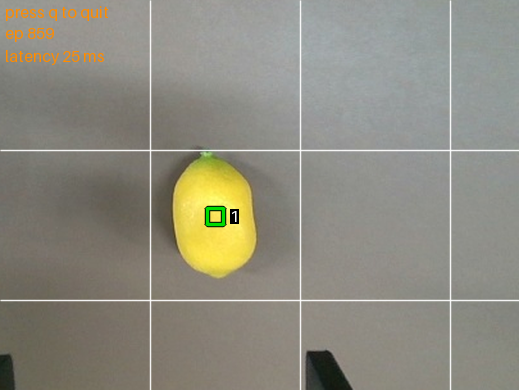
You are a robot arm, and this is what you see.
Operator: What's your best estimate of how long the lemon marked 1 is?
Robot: Looks like 92 millimeters.
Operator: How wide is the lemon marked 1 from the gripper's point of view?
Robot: About 57 millimeters across.
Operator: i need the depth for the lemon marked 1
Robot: About 330 millimeters.
